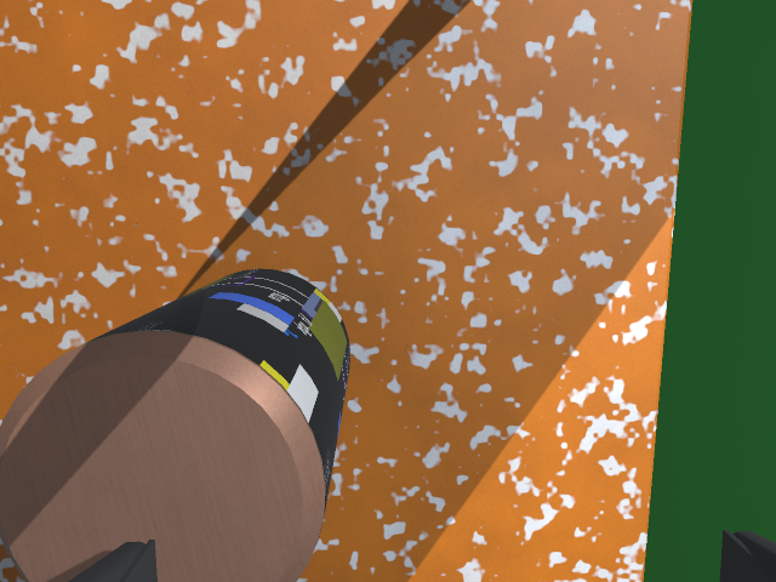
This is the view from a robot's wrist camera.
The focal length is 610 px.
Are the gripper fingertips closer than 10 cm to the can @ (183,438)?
Yes.

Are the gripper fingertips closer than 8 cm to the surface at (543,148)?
No.

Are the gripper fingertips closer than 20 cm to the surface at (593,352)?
Yes.

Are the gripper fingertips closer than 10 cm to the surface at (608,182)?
No.

